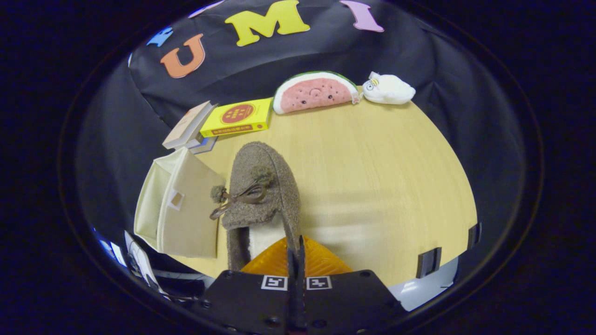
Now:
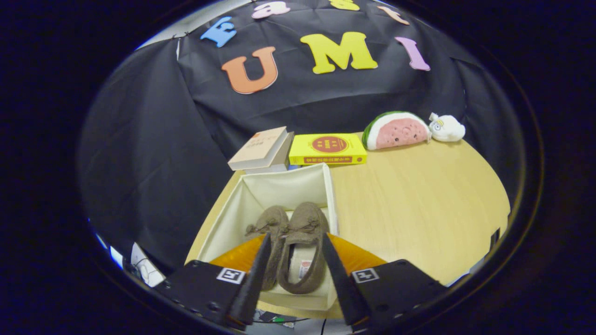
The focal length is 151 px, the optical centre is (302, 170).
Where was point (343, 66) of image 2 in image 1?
[269, 34]
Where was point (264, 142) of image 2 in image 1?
[187, 120]
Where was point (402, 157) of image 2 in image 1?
[312, 120]
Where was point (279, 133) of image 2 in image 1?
[200, 109]
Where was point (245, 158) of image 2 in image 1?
[172, 138]
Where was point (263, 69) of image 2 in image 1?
[192, 54]
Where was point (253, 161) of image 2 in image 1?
[175, 140]
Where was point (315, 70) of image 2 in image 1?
[239, 43]
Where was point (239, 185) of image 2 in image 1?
[155, 167]
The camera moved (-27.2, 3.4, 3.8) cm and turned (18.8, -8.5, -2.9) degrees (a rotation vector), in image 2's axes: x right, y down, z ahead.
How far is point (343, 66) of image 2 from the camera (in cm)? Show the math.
In image 1: (269, 34)
Lens distortion: too large to triangulate
Depth ~ 57.9 cm
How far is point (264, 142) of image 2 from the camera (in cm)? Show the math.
In image 1: (187, 120)
Lens distortion: too large to triangulate
Depth ~ 58.9 cm
